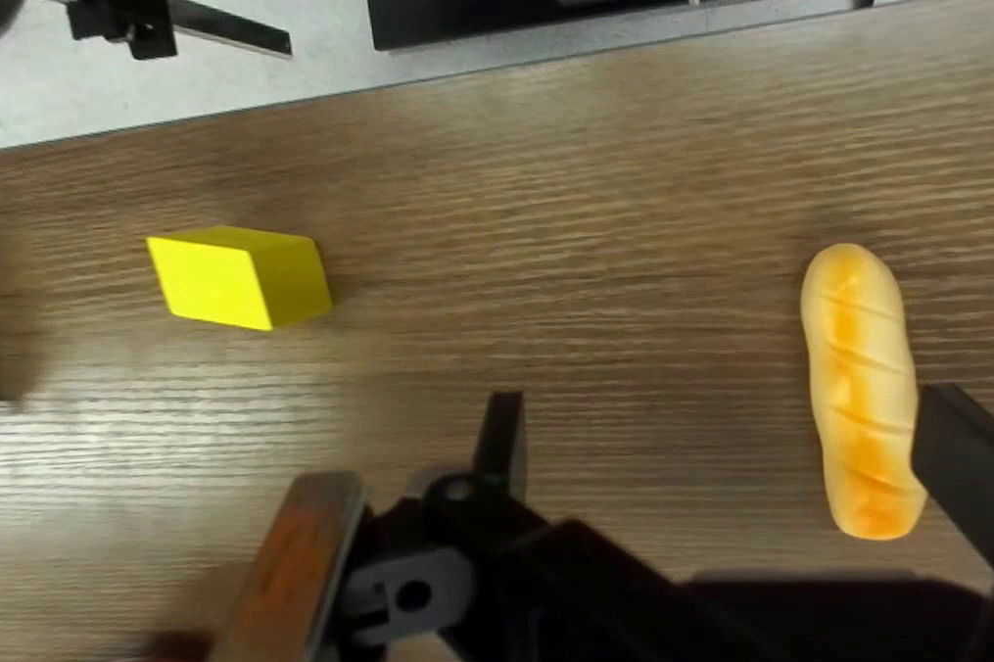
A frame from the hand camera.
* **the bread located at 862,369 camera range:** 22.2 cm
